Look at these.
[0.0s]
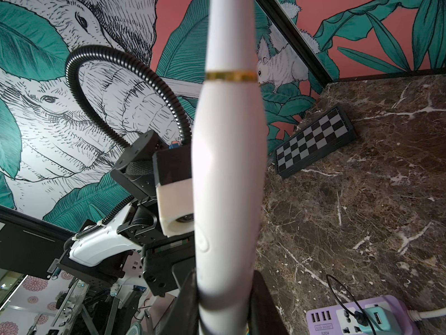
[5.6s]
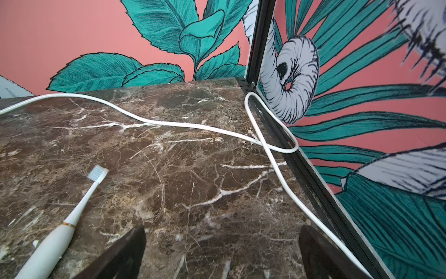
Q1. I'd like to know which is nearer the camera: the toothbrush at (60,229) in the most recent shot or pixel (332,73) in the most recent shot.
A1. toothbrush at (60,229) in the most recent shot

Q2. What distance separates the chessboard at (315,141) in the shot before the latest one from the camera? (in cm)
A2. 56.9

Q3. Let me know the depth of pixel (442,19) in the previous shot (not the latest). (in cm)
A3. 38.0

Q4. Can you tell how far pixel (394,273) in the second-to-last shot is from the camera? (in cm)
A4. 32.2

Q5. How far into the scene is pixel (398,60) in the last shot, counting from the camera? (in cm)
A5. 19.4

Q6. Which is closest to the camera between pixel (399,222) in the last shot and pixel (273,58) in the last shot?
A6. pixel (399,222) in the last shot

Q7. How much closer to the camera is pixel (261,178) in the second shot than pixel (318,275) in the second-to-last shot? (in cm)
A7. 15.9

